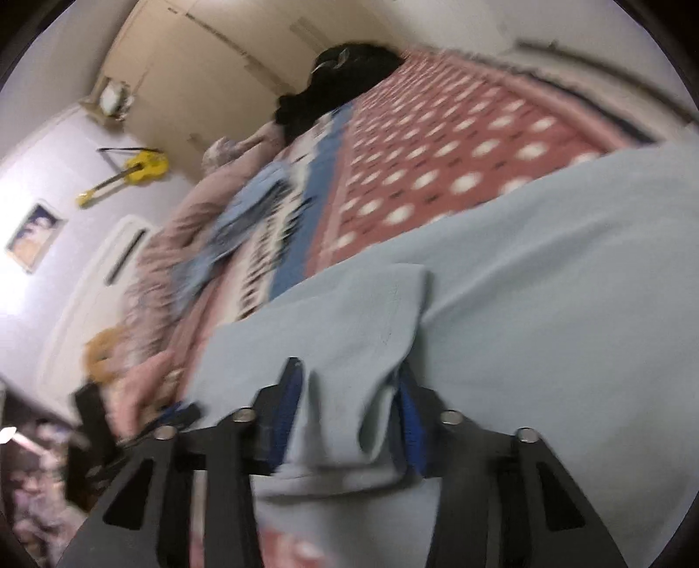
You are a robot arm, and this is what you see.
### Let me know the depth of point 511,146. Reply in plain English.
Measured from the camera, point 511,146 is 15.1 centimetres away.

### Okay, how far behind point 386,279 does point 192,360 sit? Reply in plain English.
Along the optical axis, point 192,360 is offset behind point 386,279 by 25.2 centimetres.

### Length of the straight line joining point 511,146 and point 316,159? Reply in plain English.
Measured point to point, point 511,146 and point 316,159 are 43.4 centimetres apart.

